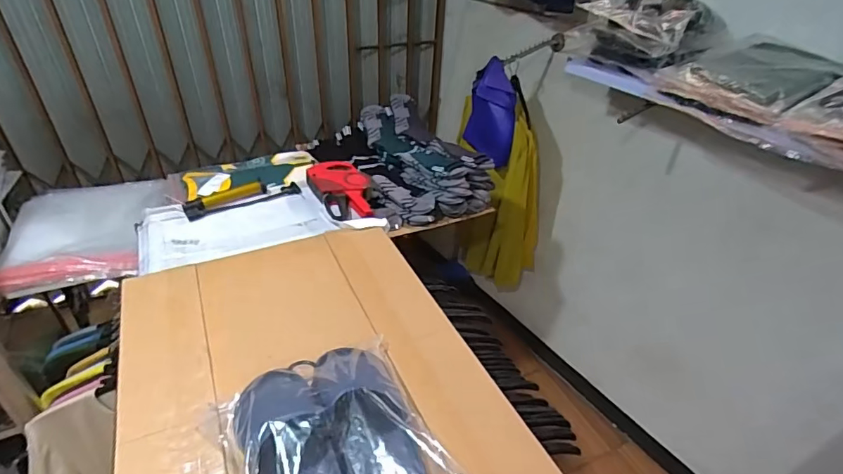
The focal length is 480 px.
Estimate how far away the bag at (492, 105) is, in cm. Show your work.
Edges: (502, 60), (483, 154)
Real size across the view ≈ 33.1 cm
Size in pixels = √((502 − 483)² + (154 − 60)²) = 96 px
Distance from the camera = focal length × real size / size in pixels = 480 × 33.1 / 96 = 165.5 cm
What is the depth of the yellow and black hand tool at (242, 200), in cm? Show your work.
Edges: (183, 211), (295, 183)
Real size across the view ≈ 26.8 cm
Size in pixels = √((295 − 183)² + (211 − 183)²) = 115 px
Distance from the camera = focal length × real size / size in pixels = 480 × 26.8 / 115 = 111.9 cm
